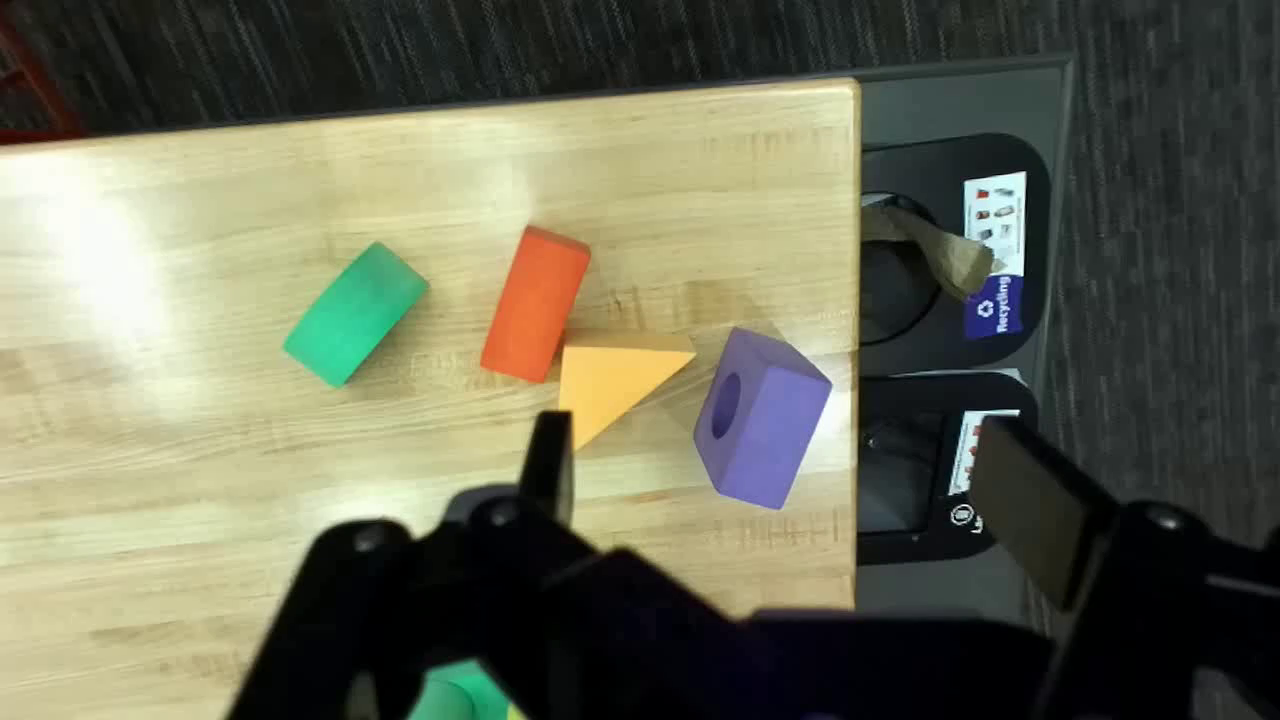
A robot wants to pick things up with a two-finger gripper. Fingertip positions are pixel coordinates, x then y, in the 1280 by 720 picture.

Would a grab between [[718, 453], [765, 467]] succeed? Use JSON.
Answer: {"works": false, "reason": "too_narrow"}

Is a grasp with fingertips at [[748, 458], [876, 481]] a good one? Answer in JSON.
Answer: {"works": false, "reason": "finger_hits_object"}

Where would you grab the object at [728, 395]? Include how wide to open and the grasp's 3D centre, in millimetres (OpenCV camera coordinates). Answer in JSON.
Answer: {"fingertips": [[687, 403], [825, 442]], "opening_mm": 84, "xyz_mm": [65, 35, 408]}

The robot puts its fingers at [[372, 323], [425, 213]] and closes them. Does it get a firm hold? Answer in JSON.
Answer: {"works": false, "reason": "finger_hits_object"}

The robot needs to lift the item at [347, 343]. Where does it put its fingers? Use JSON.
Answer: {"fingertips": [[318, 273], [406, 343]]}

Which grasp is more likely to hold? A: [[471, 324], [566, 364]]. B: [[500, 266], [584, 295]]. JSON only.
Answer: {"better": "B", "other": "blocked"}

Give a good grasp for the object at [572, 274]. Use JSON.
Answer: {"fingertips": [[462, 278], [610, 306]]}

